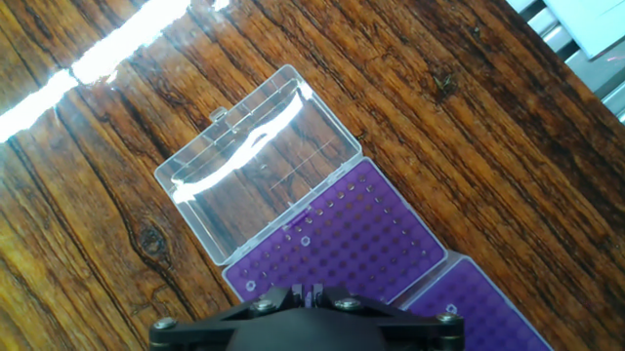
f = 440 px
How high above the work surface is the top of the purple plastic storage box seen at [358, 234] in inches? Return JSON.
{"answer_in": 1.8}
